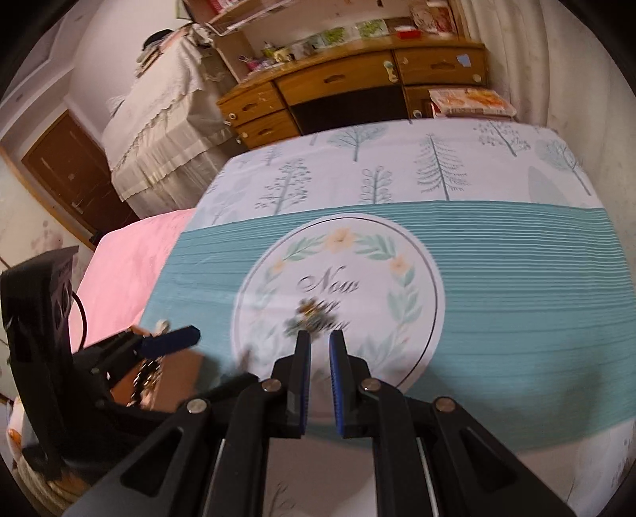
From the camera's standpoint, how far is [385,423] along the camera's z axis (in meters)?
0.06

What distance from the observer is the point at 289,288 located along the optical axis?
0.24 meters

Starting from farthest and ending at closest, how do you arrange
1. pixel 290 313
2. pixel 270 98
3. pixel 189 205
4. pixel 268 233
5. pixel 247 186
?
pixel 189 205 → pixel 270 98 → pixel 247 186 → pixel 268 233 → pixel 290 313

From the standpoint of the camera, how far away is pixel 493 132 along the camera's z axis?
24.3cm

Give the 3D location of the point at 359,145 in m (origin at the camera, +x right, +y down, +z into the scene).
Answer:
(0.060, -0.192, 0.324)

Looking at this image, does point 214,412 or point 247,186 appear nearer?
point 214,412

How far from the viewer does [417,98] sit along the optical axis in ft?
2.26

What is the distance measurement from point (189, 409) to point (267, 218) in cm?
27.6

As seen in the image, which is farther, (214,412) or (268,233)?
(268,233)

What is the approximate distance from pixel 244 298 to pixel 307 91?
94.0 centimetres

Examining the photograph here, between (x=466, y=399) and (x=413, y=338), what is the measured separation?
6.3cm

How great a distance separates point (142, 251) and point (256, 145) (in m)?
0.77

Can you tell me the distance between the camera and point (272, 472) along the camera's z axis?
0.490ft

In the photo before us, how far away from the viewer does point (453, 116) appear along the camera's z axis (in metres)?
0.49

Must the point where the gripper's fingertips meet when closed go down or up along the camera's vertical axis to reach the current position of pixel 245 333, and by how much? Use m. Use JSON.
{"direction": "down", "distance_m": 0.023}

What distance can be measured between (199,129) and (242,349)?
1231mm

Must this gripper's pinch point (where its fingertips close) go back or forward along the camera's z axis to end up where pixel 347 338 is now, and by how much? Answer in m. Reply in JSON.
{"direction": "forward", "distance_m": 0.062}

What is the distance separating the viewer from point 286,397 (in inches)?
2.96

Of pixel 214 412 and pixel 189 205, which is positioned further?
pixel 189 205

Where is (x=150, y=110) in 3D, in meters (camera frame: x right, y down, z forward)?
(-1.032, -1.003, 0.967)

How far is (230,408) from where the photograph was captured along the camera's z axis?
0.07 m

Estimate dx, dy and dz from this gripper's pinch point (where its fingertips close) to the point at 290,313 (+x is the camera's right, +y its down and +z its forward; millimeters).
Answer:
(-27, 0, 94)

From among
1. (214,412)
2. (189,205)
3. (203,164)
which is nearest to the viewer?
(214,412)

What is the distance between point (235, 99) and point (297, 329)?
1141 millimetres

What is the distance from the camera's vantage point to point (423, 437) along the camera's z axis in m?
0.06

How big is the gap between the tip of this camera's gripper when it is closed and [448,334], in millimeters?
101

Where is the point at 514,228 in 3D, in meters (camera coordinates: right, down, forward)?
(0.187, -0.043, 0.174)
